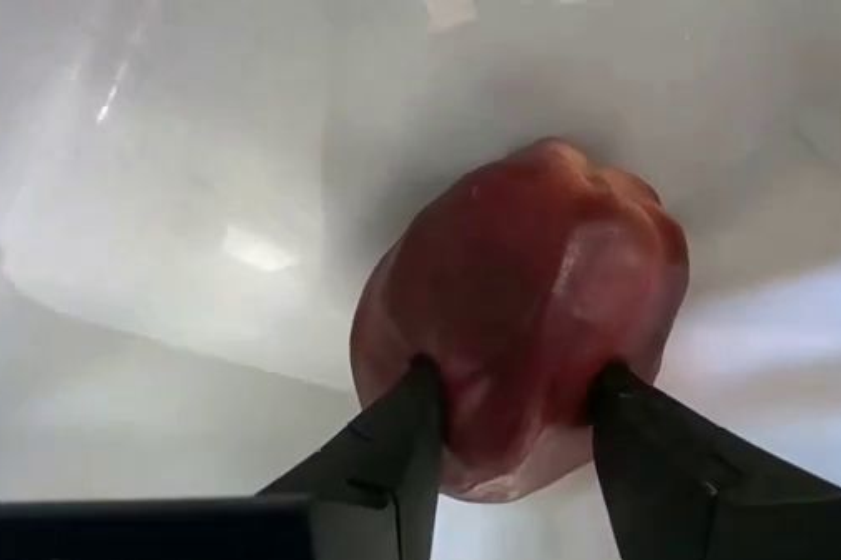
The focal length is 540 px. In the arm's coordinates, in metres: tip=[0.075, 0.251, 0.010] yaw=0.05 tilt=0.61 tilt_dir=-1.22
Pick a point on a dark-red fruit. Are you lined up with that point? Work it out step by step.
Dark-red fruit: pixel (522, 283)
Spot straight below the gripper: (527, 392)
Offset right in the image ≈ -0.001 m
Offset up in the image ≈ 0.027 m
Image right, in the arm's axes = (cos(yaw), sin(yaw)) = (cos(0.05), sin(0.05)) = (0.999, 0.050)
Image up, in the arm's axes = (-sin(yaw), cos(yaw)) = (-0.050, 0.999)
Move = offset right × image right + offset up × image up = -0.001 × (0.999, 0.050) + 0.027 × (-0.050, 0.999) = (-0.002, 0.027) m
New position = tip + move = (0.075, 0.251) + (-0.002, 0.027) = (0.073, 0.278) m
Distance to move = √((-0.002)² + 0.027²) = 0.027 m
Lined up (within 0.02 m)? 0.027 ≥ 0.02, so no
